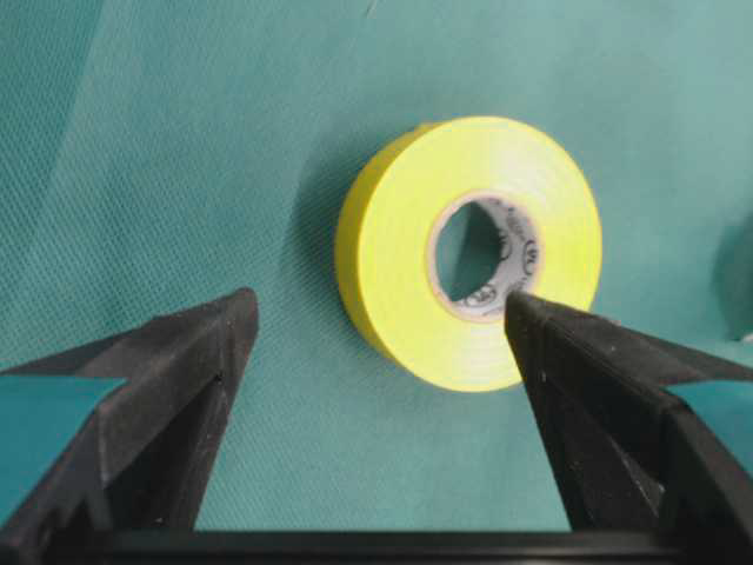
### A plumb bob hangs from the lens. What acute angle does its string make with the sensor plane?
Around 65°

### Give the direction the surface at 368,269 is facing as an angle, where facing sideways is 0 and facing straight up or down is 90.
Around 87°

